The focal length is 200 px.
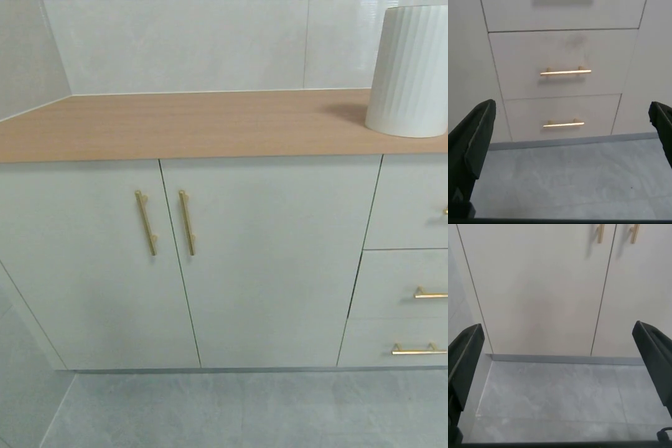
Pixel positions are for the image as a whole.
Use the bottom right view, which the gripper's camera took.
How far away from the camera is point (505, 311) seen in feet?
2.075

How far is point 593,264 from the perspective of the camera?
536 mm

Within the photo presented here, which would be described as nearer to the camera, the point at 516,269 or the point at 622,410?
the point at 516,269

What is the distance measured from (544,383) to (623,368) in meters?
0.336

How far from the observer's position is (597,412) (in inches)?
29.31

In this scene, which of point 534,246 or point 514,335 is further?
point 514,335

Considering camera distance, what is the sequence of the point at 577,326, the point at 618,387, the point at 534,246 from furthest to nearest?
the point at 618,387 > the point at 577,326 > the point at 534,246

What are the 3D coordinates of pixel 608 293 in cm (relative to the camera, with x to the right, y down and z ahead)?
(13.8, -12.1, 59.6)

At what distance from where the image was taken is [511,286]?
57.3 centimetres

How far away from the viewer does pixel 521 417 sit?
71.6 cm

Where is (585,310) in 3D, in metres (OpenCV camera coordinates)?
(0.077, -0.079, 0.633)

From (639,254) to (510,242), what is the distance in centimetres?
32.2

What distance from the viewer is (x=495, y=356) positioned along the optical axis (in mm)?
836

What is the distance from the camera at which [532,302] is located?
0.612 metres

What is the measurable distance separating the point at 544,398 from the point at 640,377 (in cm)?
39.8

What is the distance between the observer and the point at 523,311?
2.076 ft

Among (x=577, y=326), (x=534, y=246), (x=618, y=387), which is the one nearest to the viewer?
(x=534, y=246)

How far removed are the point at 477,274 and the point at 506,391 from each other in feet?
1.480

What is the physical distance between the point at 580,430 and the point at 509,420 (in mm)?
250

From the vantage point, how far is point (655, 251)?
20.42 inches

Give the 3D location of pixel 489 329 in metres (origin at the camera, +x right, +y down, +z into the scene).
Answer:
(-0.239, -0.023, 0.677)

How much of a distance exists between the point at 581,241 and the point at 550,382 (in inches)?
20.74

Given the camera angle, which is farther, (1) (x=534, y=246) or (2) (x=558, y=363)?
(2) (x=558, y=363)
